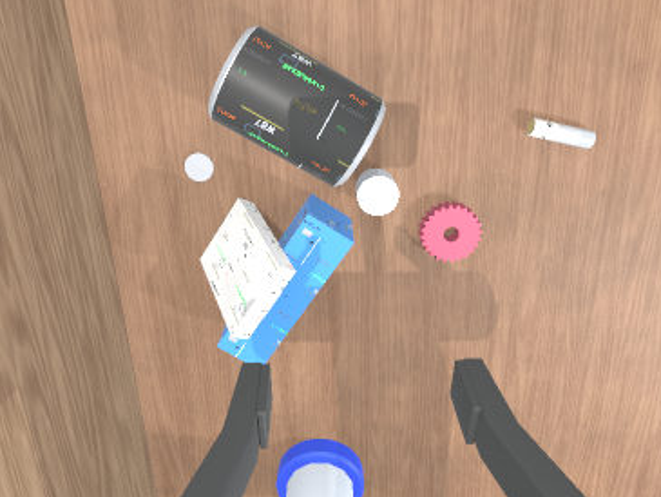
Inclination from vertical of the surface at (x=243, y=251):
33 deg
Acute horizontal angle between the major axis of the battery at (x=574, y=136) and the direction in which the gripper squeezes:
13 deg
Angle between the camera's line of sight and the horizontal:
67 deg
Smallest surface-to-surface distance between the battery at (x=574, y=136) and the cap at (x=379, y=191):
11.1 cm
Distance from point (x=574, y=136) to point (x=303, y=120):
21.9 cm
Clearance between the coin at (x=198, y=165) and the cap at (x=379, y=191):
12.1 cm
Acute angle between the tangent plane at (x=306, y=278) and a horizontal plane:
0 deg
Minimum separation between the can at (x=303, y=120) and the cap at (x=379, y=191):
1.7 cm
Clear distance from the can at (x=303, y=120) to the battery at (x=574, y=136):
12.2 cm
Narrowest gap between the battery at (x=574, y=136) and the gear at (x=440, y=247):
7.4 cm
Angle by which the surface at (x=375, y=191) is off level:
0 deg
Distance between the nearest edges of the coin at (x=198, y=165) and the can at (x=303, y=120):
4.7 cm
